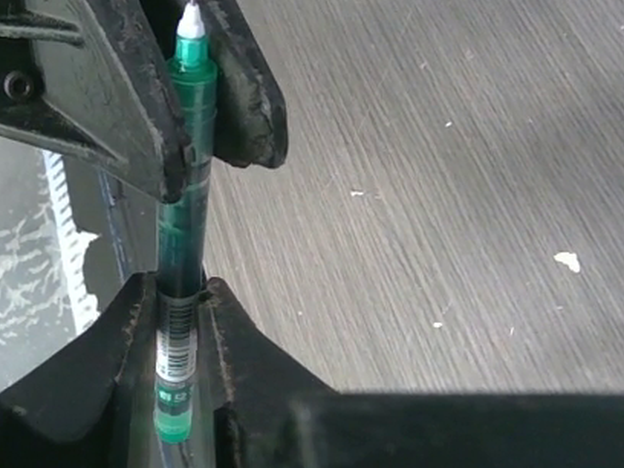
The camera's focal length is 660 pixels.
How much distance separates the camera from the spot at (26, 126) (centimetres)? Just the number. 13.9
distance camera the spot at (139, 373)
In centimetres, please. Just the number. 10.7
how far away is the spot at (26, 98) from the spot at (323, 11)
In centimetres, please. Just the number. 26.3
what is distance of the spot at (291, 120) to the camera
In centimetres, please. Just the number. 38.5
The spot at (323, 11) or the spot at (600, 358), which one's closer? spot at (600, 358)
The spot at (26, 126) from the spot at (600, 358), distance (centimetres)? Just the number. 23.7
